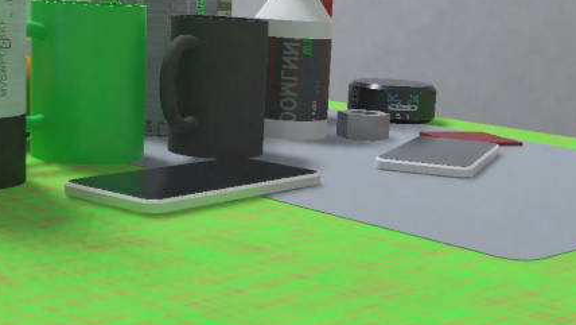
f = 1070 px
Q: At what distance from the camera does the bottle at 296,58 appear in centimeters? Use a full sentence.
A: The bottle at 296,58 lies at roughly 85.1 cm from the camera.
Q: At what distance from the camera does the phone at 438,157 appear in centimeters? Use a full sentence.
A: The phone at 438,157 lies at roughly 75.6 cm from the camera.
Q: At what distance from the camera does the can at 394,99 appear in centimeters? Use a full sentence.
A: The can at 394,99 lies at roughly 99.7 cm from the camera.
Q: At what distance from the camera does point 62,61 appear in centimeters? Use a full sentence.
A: Point 62,61 lies at roughly 68.9 cm from the camera.
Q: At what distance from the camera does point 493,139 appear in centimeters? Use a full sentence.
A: Point 493,139 lies at roughly 90.3 cm from the camera.
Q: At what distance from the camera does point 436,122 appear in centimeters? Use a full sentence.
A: Point 436,122 lies at roughly 104.3 cm from the camera.
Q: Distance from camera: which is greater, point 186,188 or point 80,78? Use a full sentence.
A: Out of point 186,188 and point 80,78, the one further from the camera is point 80,78.
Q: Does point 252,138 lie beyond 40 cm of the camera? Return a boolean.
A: True
